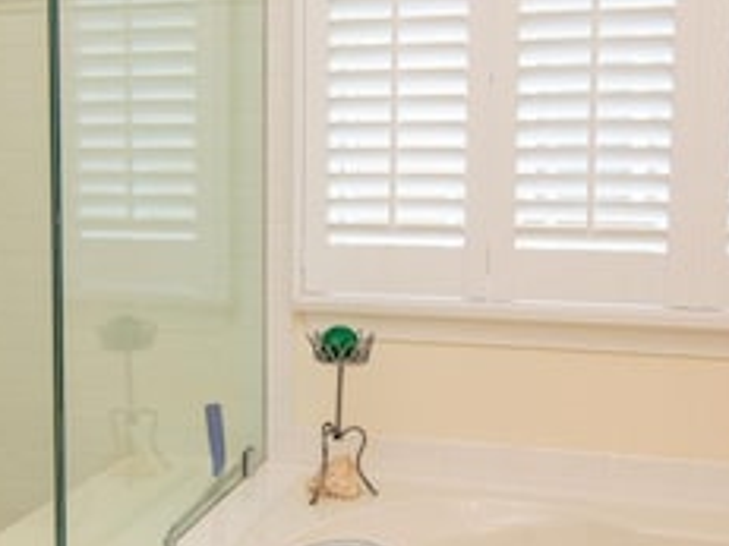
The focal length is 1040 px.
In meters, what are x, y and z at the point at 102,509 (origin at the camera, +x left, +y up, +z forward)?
(0.37, -0.33, 1.46)

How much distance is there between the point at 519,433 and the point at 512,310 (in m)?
0.24

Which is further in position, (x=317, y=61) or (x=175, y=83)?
(x=317, y=61)

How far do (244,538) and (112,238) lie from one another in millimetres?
557

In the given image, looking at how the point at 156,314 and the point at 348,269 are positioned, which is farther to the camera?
the point at 348,269

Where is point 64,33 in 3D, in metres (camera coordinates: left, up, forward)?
(0.39, 0.31, 1.30)

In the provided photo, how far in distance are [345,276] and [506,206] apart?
0.33m

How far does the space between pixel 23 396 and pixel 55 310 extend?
249 millimetres

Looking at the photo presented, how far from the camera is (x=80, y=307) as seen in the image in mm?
1378

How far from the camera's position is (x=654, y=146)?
1848 mm

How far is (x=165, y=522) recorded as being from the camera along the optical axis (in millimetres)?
1673

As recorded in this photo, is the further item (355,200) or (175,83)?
(355,200)

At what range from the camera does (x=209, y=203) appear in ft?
5.94

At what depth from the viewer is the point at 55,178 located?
1.32 metres

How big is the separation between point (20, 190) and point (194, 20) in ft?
1.37

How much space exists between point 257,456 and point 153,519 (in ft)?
1.48

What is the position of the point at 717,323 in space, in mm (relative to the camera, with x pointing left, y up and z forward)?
(-606, -85, 1859)

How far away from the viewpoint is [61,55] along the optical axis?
1305 millimetres

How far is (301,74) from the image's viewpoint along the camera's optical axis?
1.97 metres

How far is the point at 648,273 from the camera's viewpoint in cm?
188

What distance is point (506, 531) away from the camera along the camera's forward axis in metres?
1.81
